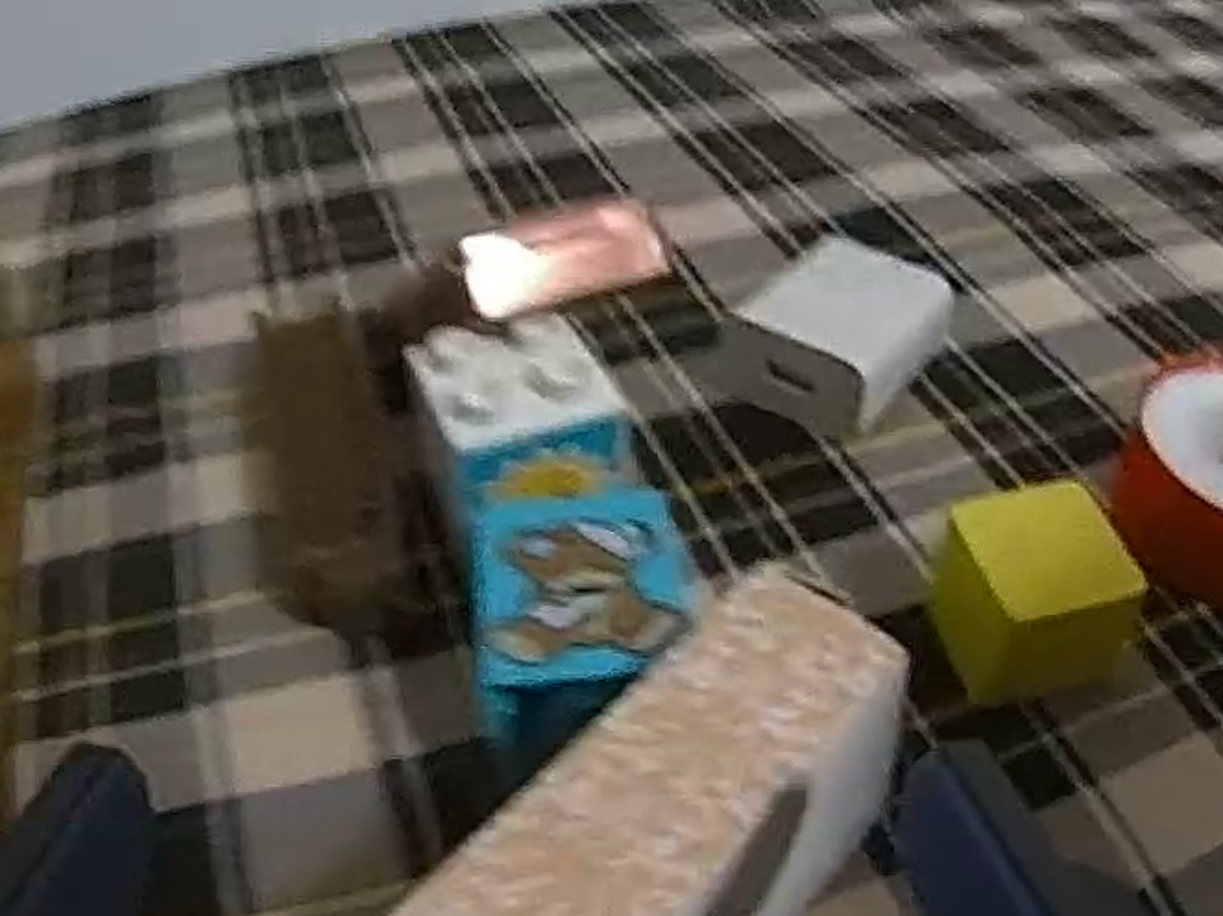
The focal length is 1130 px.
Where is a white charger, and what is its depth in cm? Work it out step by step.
Location: (843, 325)
Endpoints: (765, 285), (900, 394)
Size in pixels = √((900 − 765)² + (394 − 285)²) = 174 px
True size ≈ 3.8 cm
Depth = focal length × true size ÷ size in pixels = 1130 × 3.8 ÷ 174 = 24.7 cm
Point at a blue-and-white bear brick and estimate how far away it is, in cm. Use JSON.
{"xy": [547, 529], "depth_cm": 17.4}
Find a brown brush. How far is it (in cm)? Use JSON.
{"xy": [335, 473], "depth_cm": 21.6}
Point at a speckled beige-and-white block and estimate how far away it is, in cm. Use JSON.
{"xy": [649, 843], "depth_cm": 11.5}
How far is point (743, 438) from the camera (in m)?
0.237
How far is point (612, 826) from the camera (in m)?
0.117
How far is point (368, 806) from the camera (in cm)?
17.4
